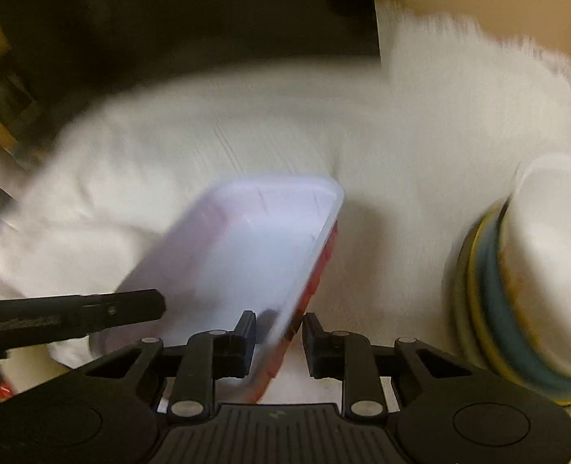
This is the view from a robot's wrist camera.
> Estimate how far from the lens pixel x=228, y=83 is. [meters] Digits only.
0.366
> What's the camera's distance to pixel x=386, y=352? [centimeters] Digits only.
8.6
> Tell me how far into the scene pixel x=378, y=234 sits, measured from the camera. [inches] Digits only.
10.6
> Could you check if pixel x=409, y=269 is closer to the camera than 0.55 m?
yes
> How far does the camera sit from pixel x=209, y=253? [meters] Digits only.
0.184
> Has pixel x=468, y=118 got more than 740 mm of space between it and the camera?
no
